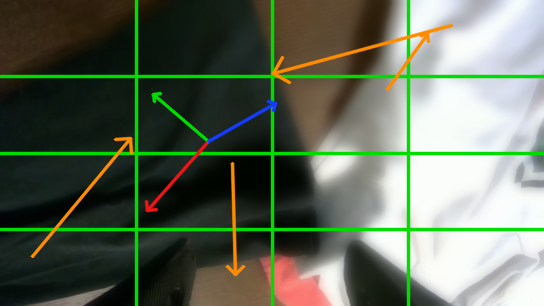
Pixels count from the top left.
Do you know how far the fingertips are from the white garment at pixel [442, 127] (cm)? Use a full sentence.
The white garment at pixel [442, 127] sits 14.8 cm from the gripper's fingertips.
